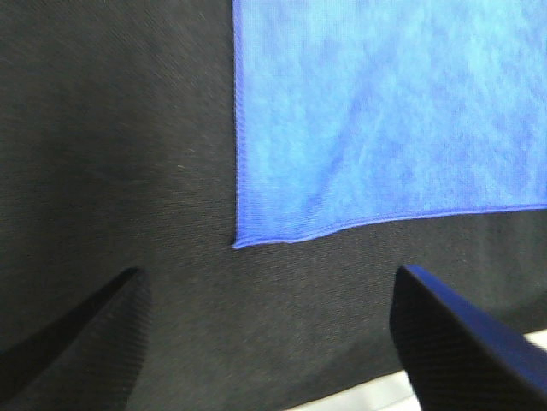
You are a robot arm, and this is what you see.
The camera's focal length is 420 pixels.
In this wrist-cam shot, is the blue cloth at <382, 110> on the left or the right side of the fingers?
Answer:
Right!
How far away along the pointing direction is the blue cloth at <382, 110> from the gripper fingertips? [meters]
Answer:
Approximately 0.193 m.
